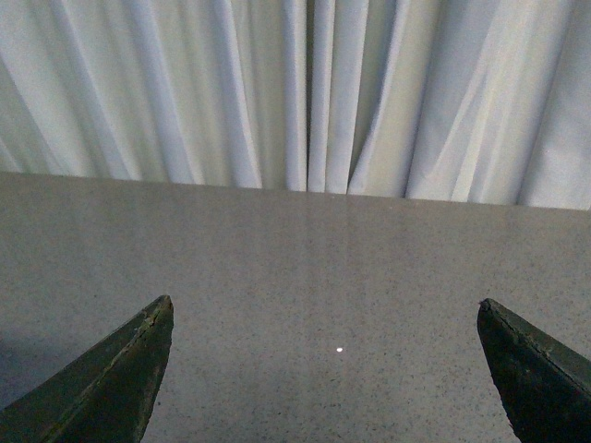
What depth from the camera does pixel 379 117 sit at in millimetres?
562

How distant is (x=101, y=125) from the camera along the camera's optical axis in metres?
0.683

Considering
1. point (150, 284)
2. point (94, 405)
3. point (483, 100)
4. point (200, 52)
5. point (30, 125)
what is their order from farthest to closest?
point (30, 125) → point (200, 52) → point (483, 100) → point (150, 284) → point (94, 405)

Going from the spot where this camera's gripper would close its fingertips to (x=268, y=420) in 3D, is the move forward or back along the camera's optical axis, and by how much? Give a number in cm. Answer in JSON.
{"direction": "forward", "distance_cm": 21.6}

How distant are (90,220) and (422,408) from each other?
0.570 meters

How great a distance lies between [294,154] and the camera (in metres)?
0.645

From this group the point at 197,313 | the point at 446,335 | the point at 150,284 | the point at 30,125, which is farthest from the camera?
the point at 30,125

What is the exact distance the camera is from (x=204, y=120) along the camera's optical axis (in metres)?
0.666

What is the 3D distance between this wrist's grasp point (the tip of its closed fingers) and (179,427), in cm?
28.2

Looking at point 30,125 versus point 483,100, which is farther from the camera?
point 30,125

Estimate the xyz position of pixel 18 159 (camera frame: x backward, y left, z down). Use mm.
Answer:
(-784, 598, -144)

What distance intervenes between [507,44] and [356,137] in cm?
23.5

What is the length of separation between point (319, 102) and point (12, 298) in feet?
1.632

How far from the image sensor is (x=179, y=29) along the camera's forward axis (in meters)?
0.583

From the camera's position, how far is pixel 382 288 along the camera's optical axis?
0.454m

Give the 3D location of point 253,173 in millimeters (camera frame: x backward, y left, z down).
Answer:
(-684, 79, -98)

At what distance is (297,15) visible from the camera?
507 millimetres

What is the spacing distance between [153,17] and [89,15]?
4.77 inches

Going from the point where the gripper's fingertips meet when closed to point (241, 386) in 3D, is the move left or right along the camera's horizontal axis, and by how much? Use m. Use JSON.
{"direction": "left", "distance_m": 0.059}

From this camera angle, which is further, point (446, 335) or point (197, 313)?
point (197, 313)

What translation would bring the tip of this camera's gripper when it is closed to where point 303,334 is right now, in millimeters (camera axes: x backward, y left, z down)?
(-295, 0, 94)

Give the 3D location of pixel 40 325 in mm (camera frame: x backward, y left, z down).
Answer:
(-417, 293, 114)

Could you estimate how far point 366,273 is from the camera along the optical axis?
0.479 meters

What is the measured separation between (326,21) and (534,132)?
356 mm

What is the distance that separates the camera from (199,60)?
0.604m

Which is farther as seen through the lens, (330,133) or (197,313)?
(330,133)
